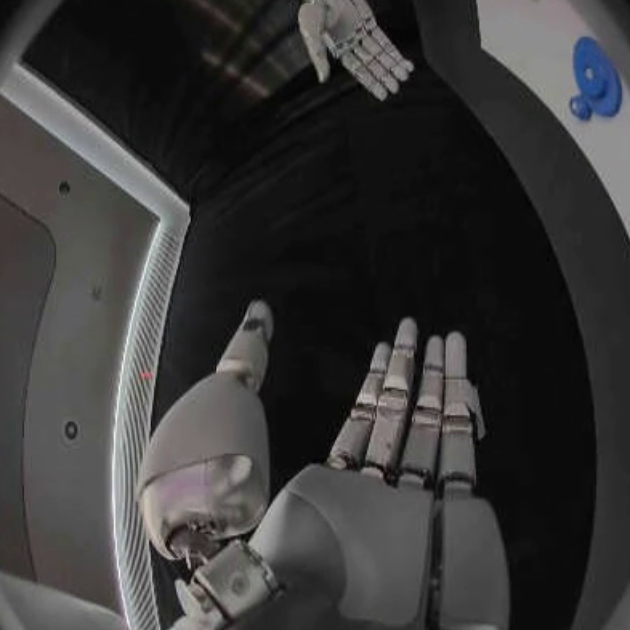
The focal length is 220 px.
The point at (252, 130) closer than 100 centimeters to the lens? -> no
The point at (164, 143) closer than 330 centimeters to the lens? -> yes
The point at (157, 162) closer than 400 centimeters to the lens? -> yes
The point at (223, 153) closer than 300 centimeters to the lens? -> yes
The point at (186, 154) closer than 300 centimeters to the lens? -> yes
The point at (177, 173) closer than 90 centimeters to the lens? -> no
